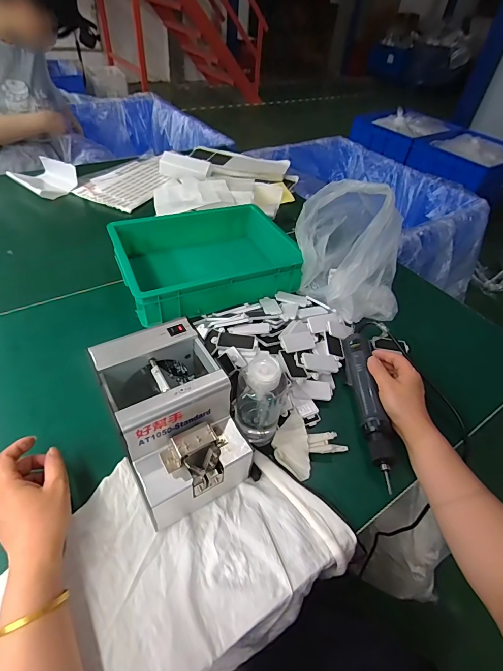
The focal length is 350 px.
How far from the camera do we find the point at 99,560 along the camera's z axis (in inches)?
15.12

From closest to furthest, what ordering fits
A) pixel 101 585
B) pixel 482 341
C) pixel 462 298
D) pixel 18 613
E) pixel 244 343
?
pixel 18 613 < pixel 101 585 < pixel 244 343 < pixel 482 341 < pixel 462 298

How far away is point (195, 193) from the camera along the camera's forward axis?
0.910 meters

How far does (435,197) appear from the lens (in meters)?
1.224

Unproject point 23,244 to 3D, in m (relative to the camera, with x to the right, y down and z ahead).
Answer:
(-0.489, -0.196, 0.760)

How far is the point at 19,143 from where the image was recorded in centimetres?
111.4

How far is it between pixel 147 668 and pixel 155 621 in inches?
1.34

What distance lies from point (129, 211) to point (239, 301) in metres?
0.435

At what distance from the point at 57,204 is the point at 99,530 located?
2.642ft

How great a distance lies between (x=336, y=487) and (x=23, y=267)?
27.80 inches

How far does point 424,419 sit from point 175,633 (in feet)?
1.265

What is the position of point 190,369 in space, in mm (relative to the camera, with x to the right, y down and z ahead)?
(-82, 46, 476)

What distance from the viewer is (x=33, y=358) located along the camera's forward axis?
564 millimetres

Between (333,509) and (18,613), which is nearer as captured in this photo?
(18,613)

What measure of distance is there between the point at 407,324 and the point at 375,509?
2.051ft

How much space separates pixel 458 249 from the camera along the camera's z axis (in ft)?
3.460

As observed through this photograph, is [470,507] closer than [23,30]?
Yes

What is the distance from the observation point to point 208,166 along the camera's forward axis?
996 millimetres

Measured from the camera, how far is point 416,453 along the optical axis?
1.574 ft

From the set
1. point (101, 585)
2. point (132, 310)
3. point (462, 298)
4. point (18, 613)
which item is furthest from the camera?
point (462, 298)

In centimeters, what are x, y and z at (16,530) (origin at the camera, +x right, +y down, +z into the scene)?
(-22.7, 18.9, 34.1)

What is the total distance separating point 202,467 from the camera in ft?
1.274

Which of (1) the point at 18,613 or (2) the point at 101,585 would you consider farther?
(2) the point at 101,585
